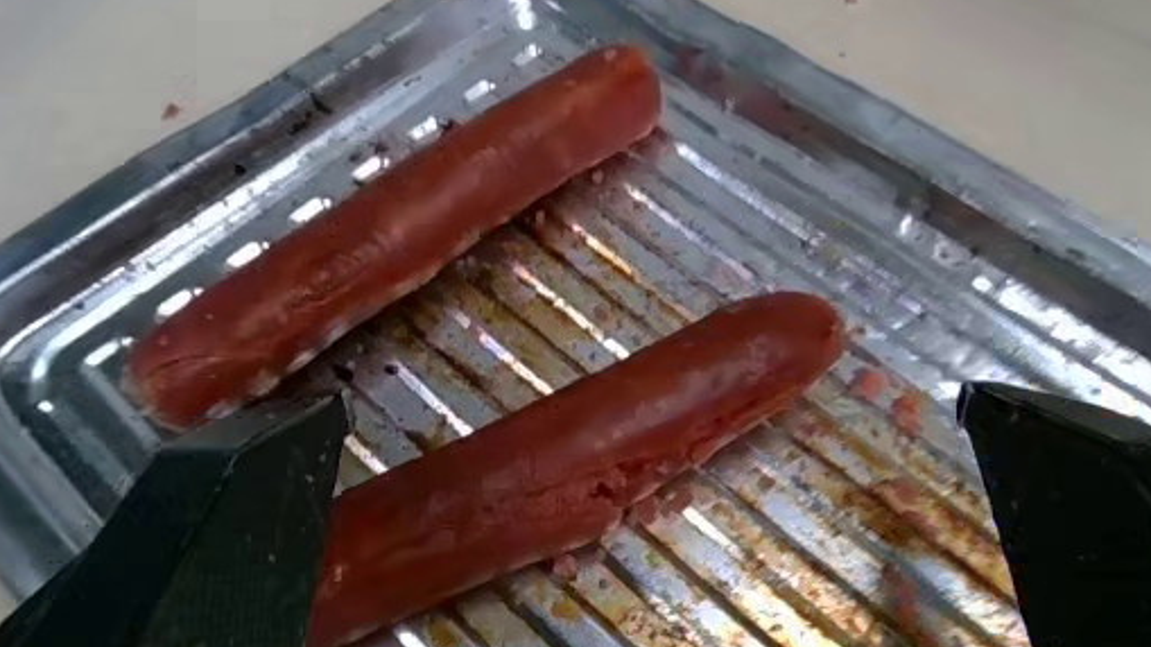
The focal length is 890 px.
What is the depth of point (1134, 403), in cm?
12.9
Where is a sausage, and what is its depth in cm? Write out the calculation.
Position in the image: (371, 249)
Endpoints: (143, 404), (647, 63)
Span in the image = √((647 - 143)² + (404 - 63)²) = 609 px
Actual span ≈ 9.2 cm
Depth = focal length × actual span / span in the image = 890 × 9.2 / 609 = 13.4 cm
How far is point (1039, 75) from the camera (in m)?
0.17
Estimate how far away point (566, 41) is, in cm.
17.3
